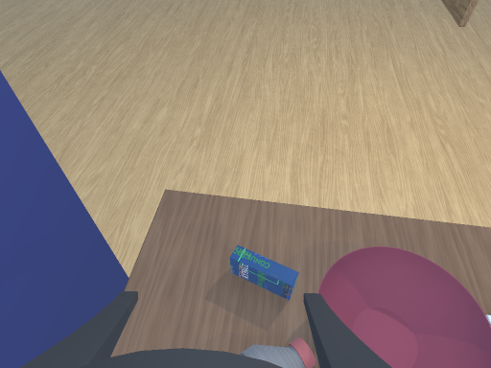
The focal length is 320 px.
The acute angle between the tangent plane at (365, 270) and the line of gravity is 42°.
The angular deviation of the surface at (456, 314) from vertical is 39°.
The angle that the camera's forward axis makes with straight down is 41°.
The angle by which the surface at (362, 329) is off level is 0°.
